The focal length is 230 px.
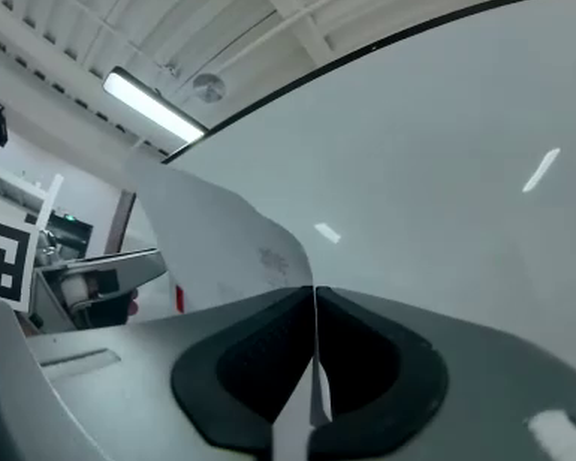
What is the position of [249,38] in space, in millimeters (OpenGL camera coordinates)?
(-273, 1153, -1065)

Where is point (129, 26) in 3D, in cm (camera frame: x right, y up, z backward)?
(-107.2, 120.7, -91.7)

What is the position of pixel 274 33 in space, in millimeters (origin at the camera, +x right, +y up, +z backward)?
(-94, 977, -869)

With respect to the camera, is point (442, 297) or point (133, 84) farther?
point (133, 84)

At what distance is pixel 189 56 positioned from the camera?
117.2 cm

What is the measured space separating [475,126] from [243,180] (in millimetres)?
258

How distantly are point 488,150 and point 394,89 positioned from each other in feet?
0.381

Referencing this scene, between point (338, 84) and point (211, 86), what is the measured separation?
1.154 metres

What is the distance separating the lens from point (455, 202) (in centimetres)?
13.8

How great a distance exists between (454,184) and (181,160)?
44.4 cm

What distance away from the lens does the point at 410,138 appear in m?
0.168

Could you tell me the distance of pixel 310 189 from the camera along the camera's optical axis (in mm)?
217

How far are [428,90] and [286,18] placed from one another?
1.188m

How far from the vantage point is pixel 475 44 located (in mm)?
137

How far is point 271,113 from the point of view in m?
0.292

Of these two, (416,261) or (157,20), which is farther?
(157,20)

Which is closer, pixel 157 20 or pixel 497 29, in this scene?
pixel 497 29

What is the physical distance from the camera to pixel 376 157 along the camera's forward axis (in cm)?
18.4

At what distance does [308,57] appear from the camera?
3.871ft

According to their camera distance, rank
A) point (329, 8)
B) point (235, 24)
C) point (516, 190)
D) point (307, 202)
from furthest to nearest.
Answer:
point (235, 24), point (329, 8), point (307, 202), point (516, 190)

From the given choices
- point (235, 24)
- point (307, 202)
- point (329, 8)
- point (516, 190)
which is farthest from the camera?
point (235, 24)

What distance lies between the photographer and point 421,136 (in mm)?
162

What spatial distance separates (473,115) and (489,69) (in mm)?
64
